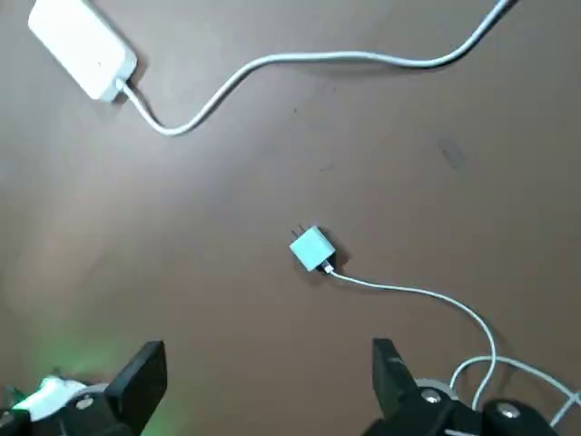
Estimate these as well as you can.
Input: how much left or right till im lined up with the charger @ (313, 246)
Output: 4 cm right
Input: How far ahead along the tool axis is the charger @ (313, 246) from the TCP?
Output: about 29 cm
